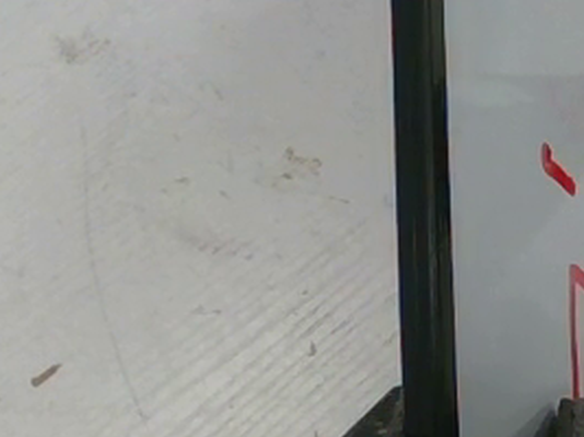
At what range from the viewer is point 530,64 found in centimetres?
15.5

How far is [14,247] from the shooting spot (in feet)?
1.29

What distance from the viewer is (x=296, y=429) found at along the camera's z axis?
36.9 cm

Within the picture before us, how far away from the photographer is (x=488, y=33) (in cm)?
14.6

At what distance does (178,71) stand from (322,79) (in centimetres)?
5.6

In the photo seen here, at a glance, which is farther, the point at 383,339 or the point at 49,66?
the point at 49,66

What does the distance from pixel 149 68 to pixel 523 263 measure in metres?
0.28

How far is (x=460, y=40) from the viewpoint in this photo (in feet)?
0.45

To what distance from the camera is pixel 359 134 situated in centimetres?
38.8

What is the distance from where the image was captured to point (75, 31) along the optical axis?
0.41 meters

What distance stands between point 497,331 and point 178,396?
0.839 ft

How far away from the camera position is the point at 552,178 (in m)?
0.16

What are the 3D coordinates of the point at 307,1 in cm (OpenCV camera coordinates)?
(0.9, -8.7, 40.1)

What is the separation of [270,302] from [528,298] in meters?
0.24

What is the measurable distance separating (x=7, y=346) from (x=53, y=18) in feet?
0.42

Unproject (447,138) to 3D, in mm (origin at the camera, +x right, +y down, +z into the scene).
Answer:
(22, -11, 132)

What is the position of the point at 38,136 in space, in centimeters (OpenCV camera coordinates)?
(-9.3, -3.0, 39.9)

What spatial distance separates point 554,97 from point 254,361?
0.772ft

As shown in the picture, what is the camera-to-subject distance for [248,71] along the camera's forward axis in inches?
15.64
